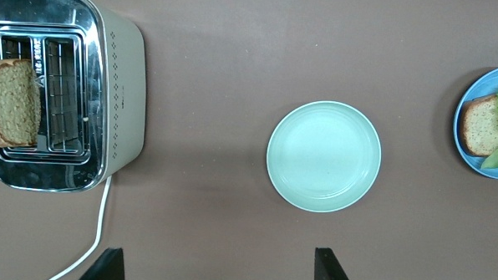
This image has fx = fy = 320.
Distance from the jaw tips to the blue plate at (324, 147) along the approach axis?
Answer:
41.4 cm
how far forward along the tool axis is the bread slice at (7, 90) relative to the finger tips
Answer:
21.3 cm
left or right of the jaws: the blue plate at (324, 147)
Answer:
Right
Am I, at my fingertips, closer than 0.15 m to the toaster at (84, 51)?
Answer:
Nope
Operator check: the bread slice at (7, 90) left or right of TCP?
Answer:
Left
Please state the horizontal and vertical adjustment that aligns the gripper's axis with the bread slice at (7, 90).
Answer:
25.9 cm left / 9.2 cm up
